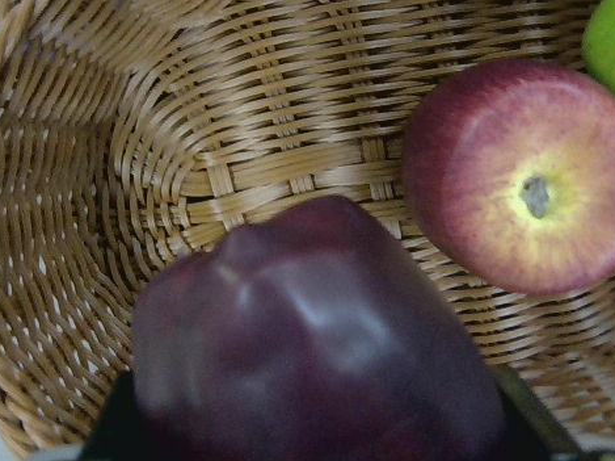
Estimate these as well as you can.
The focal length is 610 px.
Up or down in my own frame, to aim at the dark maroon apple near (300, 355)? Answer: up
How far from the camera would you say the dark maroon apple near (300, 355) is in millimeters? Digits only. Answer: 121
